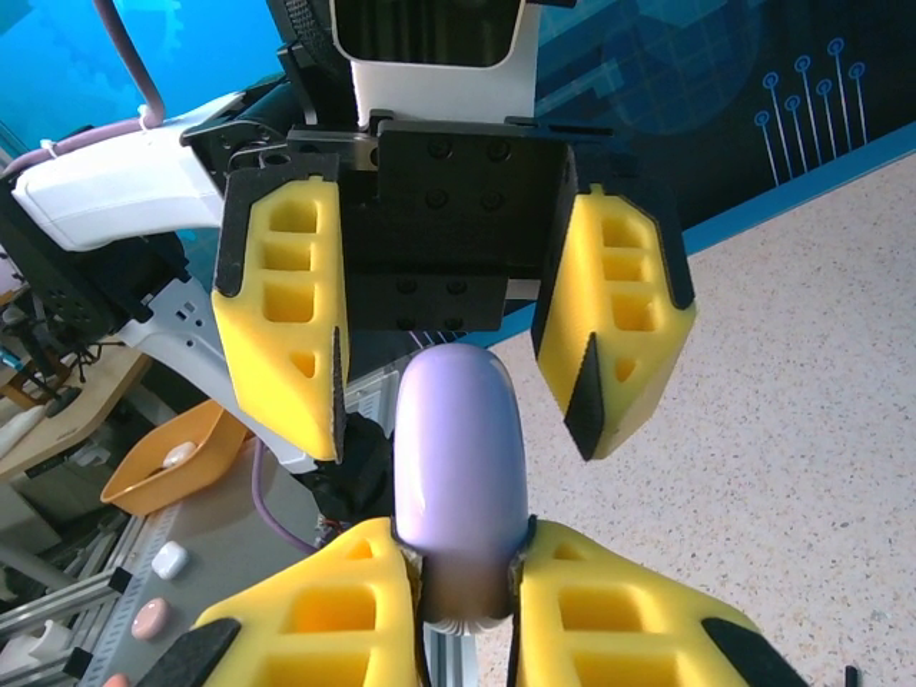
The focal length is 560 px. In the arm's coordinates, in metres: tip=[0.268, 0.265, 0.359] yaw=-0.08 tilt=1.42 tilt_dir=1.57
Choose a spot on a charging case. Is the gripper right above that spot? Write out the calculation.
Charging case: at (461, 445)
Going straight down, the gripper lands at: (468, 557)
Error right in the picture ≈ 0.011 m
Error up in the picture ≈ 0.001 m
Picture right, in the arm's axes = (cos(yaw), sin(yaw)) = (cos(-0.08), sin(-0.08)) = (0.997, -0.080)
Picture up, in the arm's axes = (-sin(yaw), cos(yaw)) = (0.080, 0.997)
Move = error right · picture right + error up · picture up = 0.011 · (0.997, -0.080) + 0.001 · (0.080, 0.997) = (0.011, 0.000) m
Target = tip + move = (0.268, 0.265) + (0.011, 0.000) = (0.279, 0.265) m
Length of the move = √(0.011² + 0.000²) = 0.011 m
Lined up (within 0.02 m)? 0.011 < 0.02, so yes
